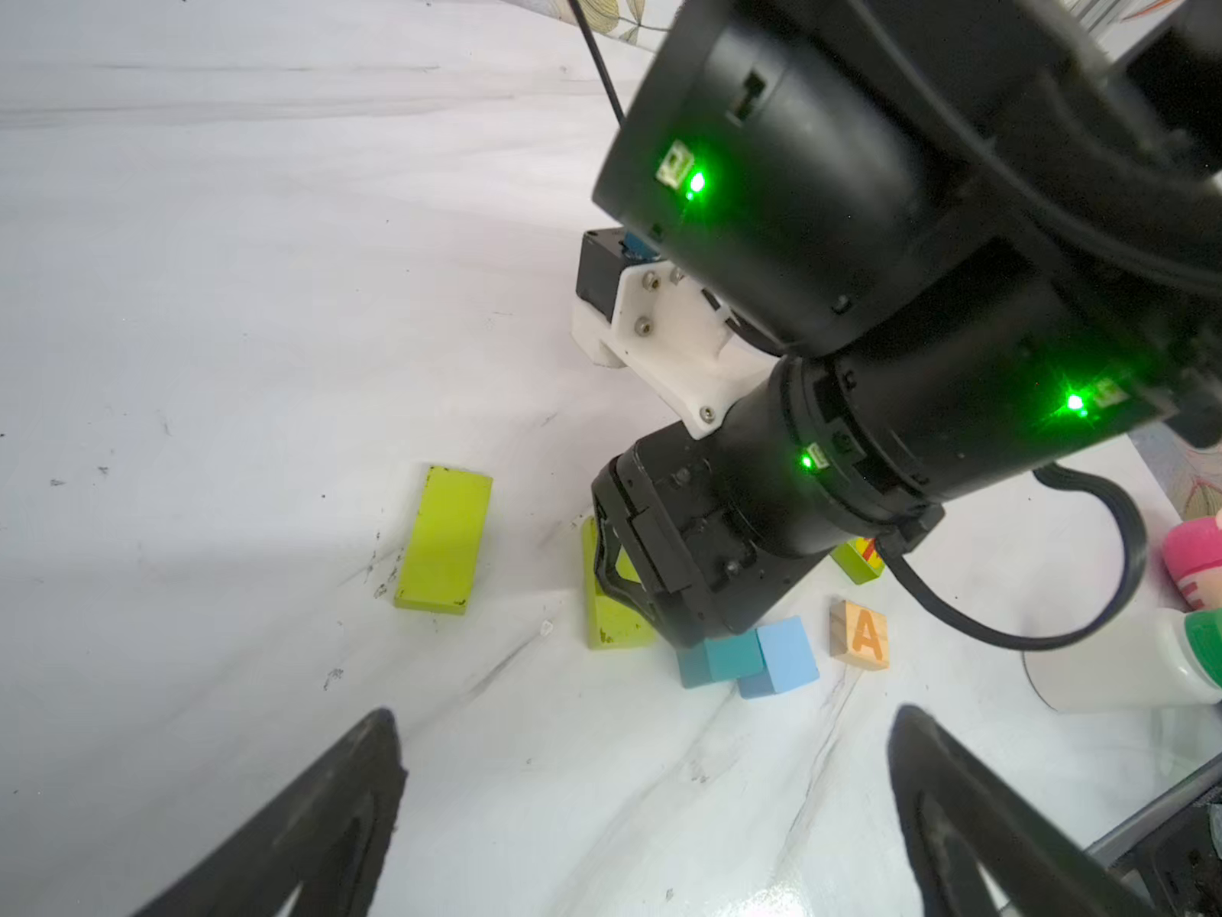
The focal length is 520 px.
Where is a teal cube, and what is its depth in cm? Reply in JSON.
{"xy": [718, 660], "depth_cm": 24.2}
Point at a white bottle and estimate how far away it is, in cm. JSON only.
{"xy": [1166, 657], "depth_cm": 29.0}
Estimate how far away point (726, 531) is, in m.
0.17
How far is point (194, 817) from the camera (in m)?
0.18
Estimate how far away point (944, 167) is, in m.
0.09
